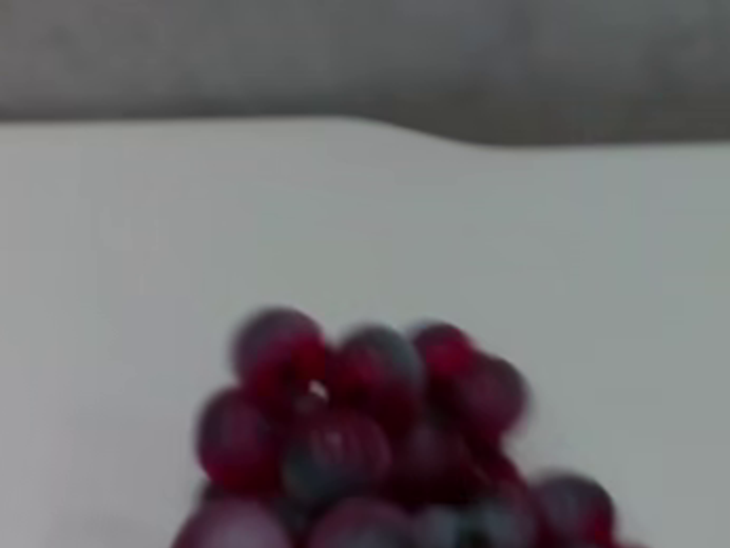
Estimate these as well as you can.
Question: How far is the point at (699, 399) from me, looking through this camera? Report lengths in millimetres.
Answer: ~318 millimetres

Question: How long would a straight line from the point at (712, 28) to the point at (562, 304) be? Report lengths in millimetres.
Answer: ~139 millimetres

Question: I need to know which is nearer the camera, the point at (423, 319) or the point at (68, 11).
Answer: The point at (423, 319)

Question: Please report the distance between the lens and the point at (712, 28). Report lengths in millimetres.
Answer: ~436 millimetres

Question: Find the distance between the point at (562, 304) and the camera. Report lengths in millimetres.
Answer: ~348 millimetres

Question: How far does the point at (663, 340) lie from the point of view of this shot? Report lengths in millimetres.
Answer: ~337 millimetres

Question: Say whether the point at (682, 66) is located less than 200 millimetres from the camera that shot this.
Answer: No

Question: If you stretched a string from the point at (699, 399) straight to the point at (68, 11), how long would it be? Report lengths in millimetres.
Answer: ~223 millimetres

